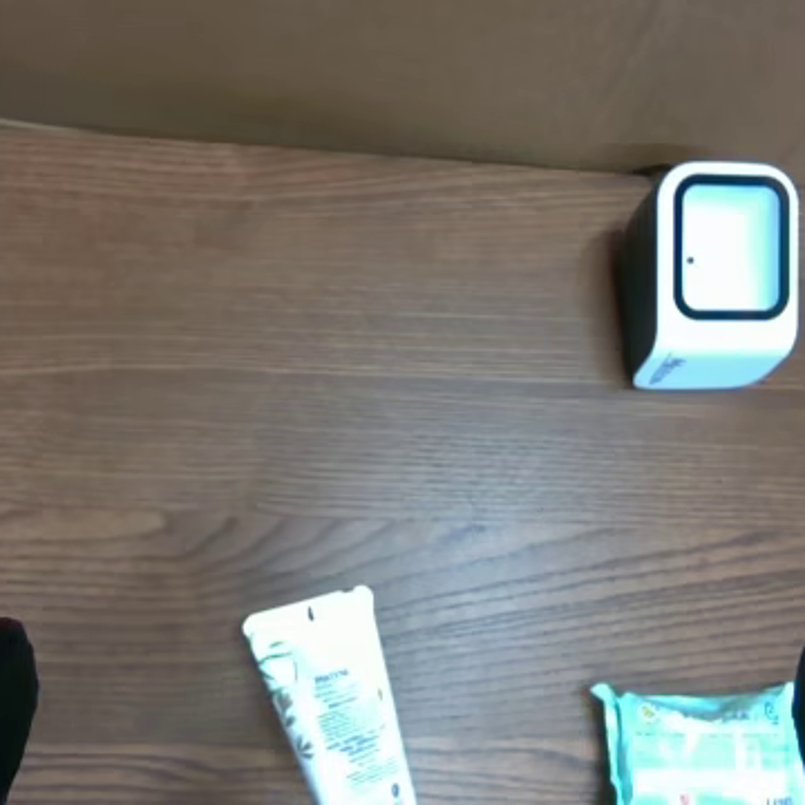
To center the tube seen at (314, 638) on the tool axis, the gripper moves 5 cm left and 21 cm down.
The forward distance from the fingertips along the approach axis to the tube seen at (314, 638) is 22 cm.
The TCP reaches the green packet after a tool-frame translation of 17 cm right, 28 cm down and 21 cm forward.
